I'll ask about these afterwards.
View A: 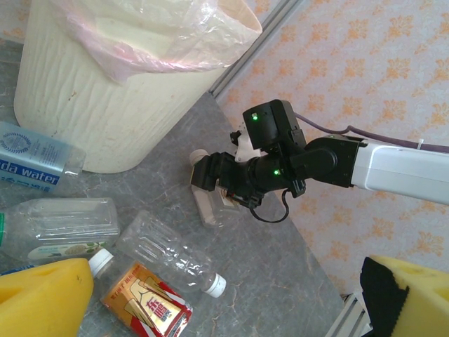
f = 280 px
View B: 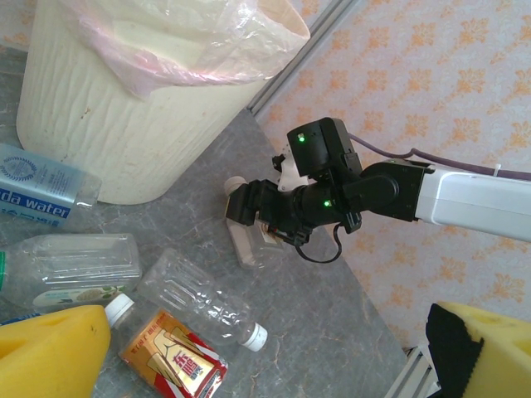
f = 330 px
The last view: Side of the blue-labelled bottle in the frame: left.
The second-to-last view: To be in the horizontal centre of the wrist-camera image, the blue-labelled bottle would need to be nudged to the right.
